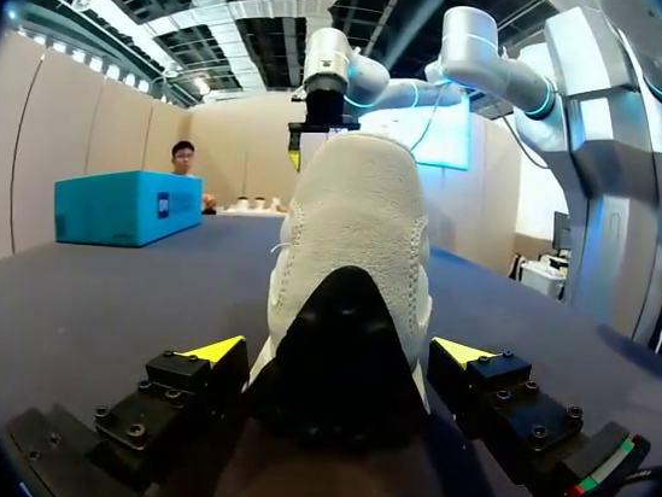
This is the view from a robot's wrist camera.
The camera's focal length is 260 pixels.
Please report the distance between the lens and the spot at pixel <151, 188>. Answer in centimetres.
Approx. 40 cm
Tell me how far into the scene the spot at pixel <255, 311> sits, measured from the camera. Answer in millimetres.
Approx. 212 mm
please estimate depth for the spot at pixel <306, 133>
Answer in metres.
Approx. 0.47 m
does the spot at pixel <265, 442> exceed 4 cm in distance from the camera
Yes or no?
Yes
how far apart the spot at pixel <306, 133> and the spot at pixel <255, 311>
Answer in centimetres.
Approx. 38 cm
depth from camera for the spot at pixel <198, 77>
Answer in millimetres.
Approx. 4569 mm
